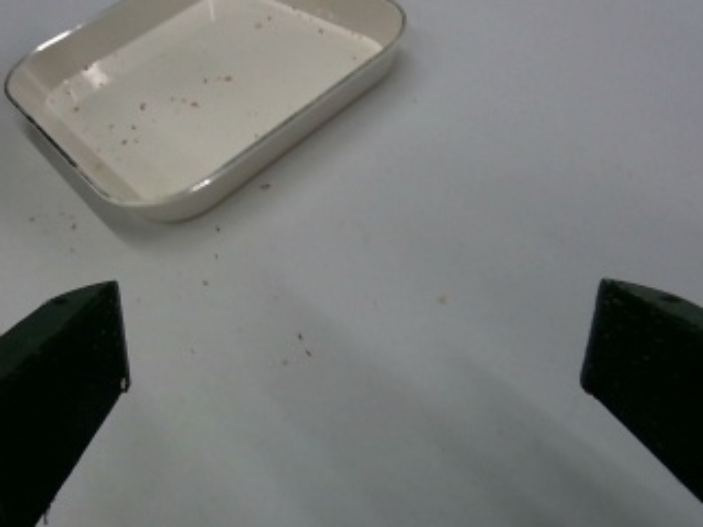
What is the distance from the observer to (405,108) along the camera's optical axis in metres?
0.200

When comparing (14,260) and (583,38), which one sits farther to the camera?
(583,38)

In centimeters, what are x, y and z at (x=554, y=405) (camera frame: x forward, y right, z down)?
(12.8, 5.2, 3.7)

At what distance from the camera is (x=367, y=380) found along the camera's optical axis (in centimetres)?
13.5

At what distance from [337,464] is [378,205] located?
8.8 centimetres

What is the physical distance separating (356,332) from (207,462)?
5.5 centimetres

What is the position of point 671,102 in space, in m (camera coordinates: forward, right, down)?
(0.187, 0.118, -0.060)

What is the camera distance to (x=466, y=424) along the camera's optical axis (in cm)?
12.6

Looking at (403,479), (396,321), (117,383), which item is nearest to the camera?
(117,383)

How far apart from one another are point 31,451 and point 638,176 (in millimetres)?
184

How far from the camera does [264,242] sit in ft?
0.546

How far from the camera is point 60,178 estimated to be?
19.6cm

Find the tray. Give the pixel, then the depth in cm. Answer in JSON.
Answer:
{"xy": [284, 130], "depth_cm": 17.3}

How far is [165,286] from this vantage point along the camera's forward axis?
15.9 centimetres

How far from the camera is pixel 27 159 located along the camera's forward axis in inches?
8.11

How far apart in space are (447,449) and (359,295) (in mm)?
51

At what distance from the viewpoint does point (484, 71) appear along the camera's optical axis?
208 millimetres

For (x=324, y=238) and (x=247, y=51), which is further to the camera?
(x=247, y=51)
